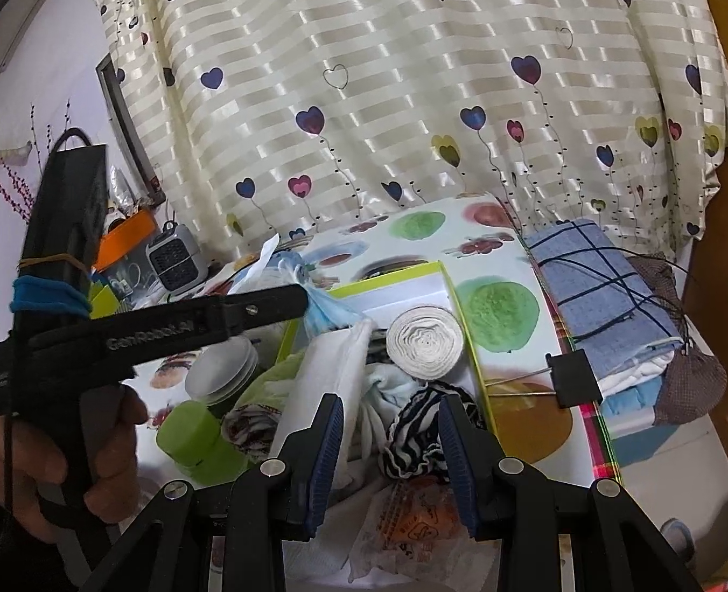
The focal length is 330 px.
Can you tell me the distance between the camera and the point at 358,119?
583mm

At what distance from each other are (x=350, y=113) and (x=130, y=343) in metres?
0.611

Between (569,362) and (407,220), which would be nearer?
(569,362)

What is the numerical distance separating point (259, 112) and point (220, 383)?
23.62 inches

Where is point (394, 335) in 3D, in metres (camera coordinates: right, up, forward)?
(0.017, -0.023, 0.189)

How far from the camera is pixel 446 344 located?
7.16 inches

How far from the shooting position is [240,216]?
71.6 cm

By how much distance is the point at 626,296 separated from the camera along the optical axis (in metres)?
0.439

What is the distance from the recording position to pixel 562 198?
60.7 centimetres

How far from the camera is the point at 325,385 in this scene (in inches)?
6.56

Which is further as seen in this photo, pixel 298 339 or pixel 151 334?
pixel 298 339

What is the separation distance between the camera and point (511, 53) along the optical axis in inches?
18.35

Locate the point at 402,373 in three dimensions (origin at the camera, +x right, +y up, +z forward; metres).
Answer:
(0.022, -0.045, 0.190)

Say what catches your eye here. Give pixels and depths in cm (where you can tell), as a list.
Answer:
- binder clip (575, 371): 19.2 cm
- green bottle (196, 438): 18.6 cm
- rolled green towel (277, 379): 21.5 cm
- clear lidded jar (223, 362)
- rolled white bandage (427, 344): 18.5 cm
- folded blue checked cloth (600, 292): 46.8 cm

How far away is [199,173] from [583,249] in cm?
84.6

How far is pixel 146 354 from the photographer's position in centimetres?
9.7

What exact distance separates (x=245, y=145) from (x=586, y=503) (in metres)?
0.756

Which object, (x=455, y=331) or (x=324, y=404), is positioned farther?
(x=455, y=331)
